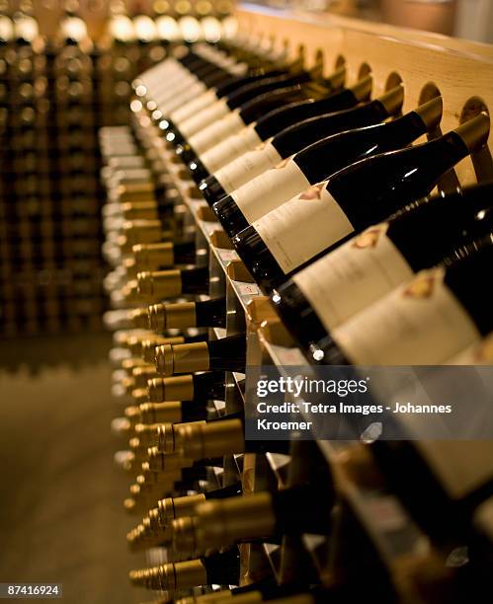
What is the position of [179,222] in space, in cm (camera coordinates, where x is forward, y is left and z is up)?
(129, 13, 15)

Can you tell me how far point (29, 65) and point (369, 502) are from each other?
280 centimetres

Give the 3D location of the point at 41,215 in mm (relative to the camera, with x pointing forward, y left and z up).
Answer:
(2988, 917, 386)

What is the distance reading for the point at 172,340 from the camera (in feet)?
2.77

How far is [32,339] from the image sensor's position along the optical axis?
3125mm

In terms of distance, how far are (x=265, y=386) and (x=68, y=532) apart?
161cm

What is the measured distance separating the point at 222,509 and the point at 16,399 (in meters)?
2.34

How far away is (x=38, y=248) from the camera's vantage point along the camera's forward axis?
3.03 meters

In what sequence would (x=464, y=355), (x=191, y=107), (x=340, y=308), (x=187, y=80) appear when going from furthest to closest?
1. (x=187, y=80)
2. (x=191, y=107)
3. (x=340, y=308)
4. (x=464, y=355)

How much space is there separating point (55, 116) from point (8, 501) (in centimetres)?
162

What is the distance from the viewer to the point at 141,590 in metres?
1.76

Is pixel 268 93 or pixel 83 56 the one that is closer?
pixel 268 93

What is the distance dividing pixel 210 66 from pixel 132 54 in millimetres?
1420

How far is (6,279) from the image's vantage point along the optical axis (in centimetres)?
303

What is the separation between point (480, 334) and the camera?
0.45 m

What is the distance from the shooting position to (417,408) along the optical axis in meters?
0.41

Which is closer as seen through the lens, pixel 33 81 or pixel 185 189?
pixel 185 189

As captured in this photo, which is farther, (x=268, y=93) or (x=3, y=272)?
(x=3, y=272)

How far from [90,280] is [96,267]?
0.22ft

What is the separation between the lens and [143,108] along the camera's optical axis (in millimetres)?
1627

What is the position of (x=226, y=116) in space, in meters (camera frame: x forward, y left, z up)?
(1.06, 0.03, 0.29)

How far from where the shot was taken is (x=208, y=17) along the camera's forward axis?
3.01 m

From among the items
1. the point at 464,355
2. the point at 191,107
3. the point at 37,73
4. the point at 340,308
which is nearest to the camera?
the point at 464,355
